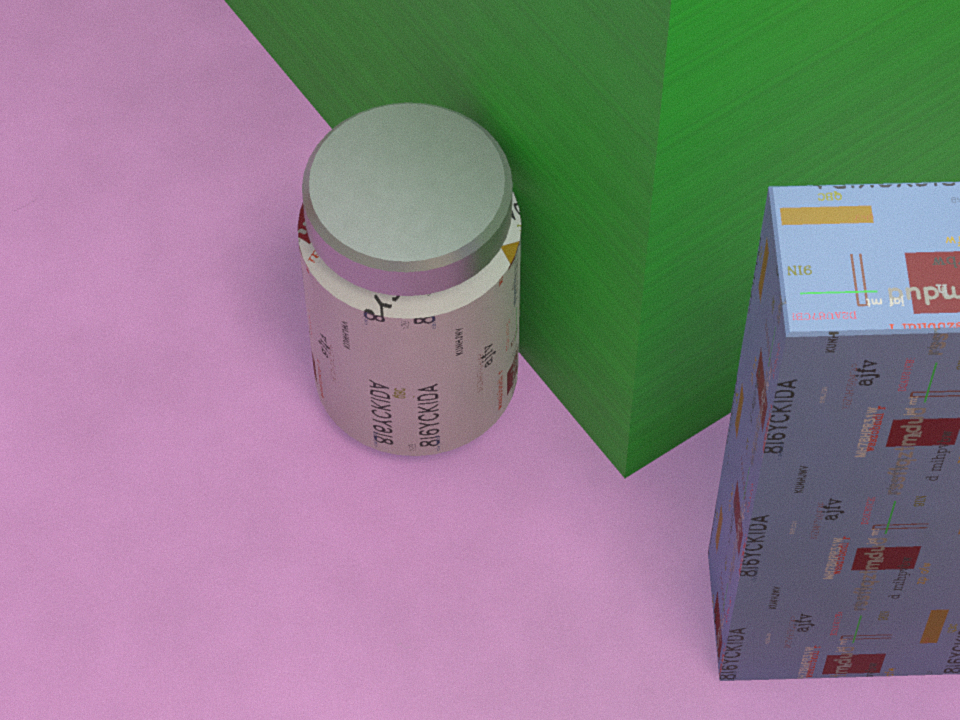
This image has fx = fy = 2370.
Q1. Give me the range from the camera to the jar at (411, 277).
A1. about 611 millimeters

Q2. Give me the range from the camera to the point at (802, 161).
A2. about 605 millimeters

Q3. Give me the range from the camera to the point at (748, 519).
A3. about 577 millimeters

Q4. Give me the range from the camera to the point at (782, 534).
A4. about 580 millimeters

